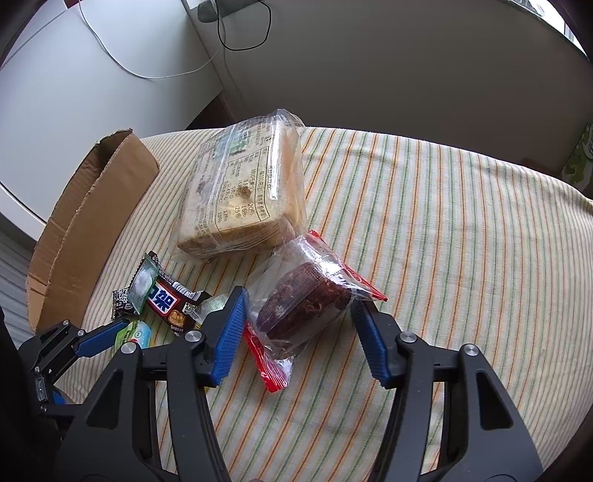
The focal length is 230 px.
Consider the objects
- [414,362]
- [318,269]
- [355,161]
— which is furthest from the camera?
[355,161]

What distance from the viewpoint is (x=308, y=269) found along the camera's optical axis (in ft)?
0.33

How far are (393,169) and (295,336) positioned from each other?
0.13 metres

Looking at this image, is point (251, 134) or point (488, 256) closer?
point (488, 256)

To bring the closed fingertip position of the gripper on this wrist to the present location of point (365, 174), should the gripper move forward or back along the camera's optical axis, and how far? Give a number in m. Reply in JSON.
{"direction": "forward", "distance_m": 0.032}

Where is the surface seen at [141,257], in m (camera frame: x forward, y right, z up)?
(0.177, -0.146, -0.022)

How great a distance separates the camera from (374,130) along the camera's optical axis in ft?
1.87

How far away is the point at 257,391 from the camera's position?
0.11 m

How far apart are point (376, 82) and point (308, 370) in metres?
0.57

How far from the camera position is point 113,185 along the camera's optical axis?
17.4 cm

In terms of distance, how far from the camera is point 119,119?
0.34m

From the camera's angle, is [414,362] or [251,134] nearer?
[414,362]

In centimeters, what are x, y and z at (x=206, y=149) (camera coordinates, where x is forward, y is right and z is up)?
(17.4, -7.7, 7.2)

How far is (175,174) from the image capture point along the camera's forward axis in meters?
0.22

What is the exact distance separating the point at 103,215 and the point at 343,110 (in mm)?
590

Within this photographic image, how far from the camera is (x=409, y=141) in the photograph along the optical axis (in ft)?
0.55

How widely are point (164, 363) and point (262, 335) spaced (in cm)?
5.0

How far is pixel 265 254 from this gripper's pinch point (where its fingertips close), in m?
0.04

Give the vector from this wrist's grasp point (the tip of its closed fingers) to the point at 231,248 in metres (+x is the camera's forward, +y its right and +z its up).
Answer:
(0.004, -0.041, 0.028)

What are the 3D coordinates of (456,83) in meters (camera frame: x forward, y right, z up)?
(0.338, 0.361, 0.342)

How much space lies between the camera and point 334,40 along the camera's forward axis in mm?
375

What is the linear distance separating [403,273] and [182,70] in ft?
2.24

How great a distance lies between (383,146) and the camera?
0.560 feet

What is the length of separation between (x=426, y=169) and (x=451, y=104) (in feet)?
1.47

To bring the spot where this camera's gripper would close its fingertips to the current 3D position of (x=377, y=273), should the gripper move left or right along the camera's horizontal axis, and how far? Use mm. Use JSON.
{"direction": "right", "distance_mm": 46}

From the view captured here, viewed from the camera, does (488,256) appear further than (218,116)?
No

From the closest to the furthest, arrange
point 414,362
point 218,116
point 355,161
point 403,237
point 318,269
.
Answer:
1. point 414,362
2. point 318,269
3. point 403,237
4. point 355,161
5. point 218,116
